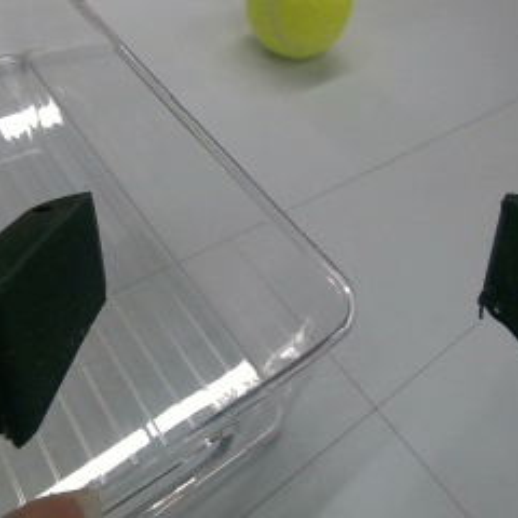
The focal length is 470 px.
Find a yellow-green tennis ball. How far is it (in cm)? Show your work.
Pixel: (298, 26)
Edge pixels: (253, 29), (342, 29)
Size in the image = 342 - 253 = 89 px
Physical size ≈ 5.3 cm
Depth = focal length · physical size / size in the image = 470 · 5.3 / 89 = 28.0 cm
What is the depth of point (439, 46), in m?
0.345
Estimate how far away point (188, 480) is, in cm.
14.0
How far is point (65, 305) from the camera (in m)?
0.085
